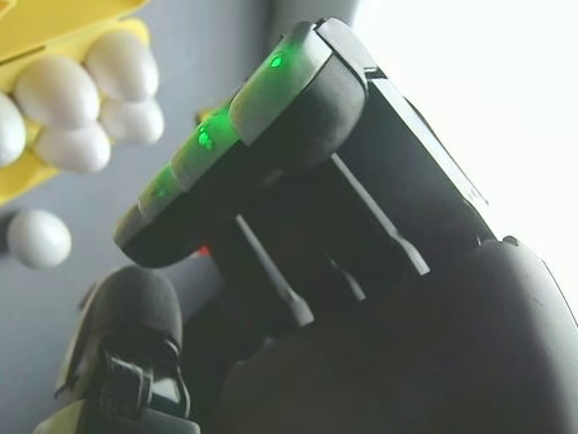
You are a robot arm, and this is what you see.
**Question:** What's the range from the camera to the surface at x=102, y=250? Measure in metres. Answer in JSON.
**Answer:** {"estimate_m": 0.430}

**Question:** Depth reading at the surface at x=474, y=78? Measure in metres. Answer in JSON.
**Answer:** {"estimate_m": 0.334}

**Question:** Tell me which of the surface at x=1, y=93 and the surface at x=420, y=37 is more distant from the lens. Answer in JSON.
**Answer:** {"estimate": "surface at x=420, y=37"}

